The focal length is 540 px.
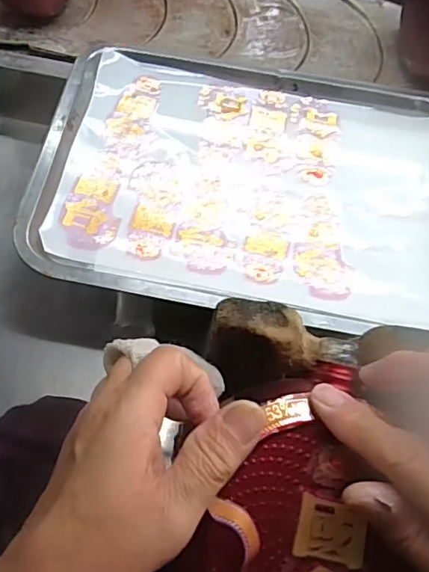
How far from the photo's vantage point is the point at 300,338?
29.1 cm

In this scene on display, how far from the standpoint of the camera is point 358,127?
0.49 meters

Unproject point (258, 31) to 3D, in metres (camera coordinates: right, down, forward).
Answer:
(0.045, -0.270, 0.574)

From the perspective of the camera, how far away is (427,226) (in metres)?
0.44

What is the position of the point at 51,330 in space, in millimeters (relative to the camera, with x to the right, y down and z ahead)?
(-155, 43, 492)

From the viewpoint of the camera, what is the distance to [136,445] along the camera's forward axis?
22.0 cm

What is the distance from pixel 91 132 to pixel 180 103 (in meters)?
0.09

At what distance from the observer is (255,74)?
0.49 metres

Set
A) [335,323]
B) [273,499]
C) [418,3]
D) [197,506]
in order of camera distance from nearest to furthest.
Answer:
[197,506]
[273,499]
[335,323]
[418,3]

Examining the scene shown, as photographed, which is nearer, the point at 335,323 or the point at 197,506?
the point at 197,506

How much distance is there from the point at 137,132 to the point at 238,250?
13.9 cm

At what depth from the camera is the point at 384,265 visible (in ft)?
1.38

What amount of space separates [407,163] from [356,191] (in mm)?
52

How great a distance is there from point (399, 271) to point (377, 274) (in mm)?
17

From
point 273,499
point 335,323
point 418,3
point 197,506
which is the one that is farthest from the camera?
point 418,3

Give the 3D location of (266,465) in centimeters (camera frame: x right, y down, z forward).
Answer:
(2.1, 7.9, 24.8)

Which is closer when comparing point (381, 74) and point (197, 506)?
point (197, 506)

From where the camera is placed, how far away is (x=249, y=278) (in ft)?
1.28

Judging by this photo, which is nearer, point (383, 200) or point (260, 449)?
point (260, 449)

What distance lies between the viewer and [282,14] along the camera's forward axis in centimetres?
59.2

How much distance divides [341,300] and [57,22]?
1.324ft

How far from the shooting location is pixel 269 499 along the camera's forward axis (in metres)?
0.25

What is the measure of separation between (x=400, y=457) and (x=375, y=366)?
5.1 centimetres
